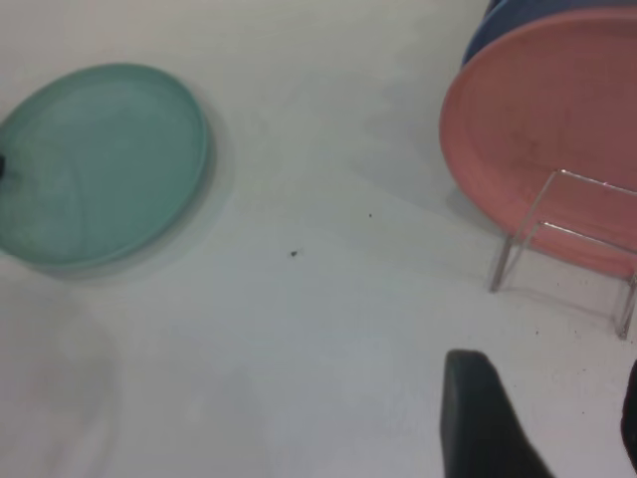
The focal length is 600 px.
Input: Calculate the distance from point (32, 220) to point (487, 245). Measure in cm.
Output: Approximately 36.5 cm
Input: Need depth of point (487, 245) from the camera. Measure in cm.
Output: Approximately 43.5 cm
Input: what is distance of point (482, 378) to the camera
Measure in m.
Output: Approximately 0.110 m
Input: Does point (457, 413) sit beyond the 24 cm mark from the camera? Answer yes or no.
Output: No
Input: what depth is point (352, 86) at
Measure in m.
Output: Approximately 0.522 m
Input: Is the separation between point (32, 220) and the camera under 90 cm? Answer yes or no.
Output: Yes
